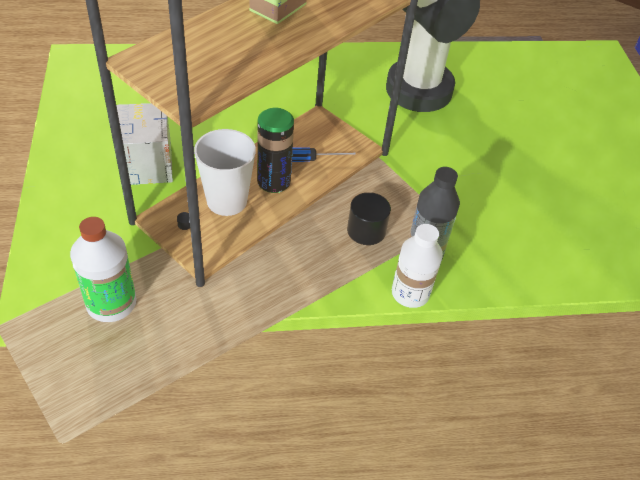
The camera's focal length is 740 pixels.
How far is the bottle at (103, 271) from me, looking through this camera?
The bottle at (103, 271) sits about 35.8 inches away.
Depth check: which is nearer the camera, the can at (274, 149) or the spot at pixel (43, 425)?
It's the can at (274, 149).
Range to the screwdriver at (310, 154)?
Maybe 46.8 inches.
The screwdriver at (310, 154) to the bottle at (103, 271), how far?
Somewhere around 16.4 inches.
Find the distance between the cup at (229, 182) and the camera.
The camera is 41.3 inches from the cup at (229, 182).
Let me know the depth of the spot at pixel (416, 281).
That's 39.2 inches.
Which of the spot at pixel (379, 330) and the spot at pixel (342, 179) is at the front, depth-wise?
Pretty sure it's the spot at pixel (342, 179).
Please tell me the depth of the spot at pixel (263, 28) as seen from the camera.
Approximately 37.2 inches.
